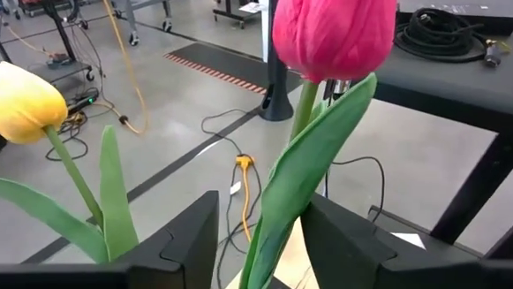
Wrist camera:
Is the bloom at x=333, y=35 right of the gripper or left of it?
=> Right, I think.
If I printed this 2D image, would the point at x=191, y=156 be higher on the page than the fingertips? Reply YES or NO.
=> YES.
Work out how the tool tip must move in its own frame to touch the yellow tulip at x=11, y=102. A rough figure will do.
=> Move 0.12 metres left, 0.03 metres up and 0.04 metres forward.
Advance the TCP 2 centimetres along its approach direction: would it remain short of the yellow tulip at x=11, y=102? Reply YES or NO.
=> YES.
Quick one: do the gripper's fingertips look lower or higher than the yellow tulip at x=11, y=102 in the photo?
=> The gripper's fingertips are lower in the photo.
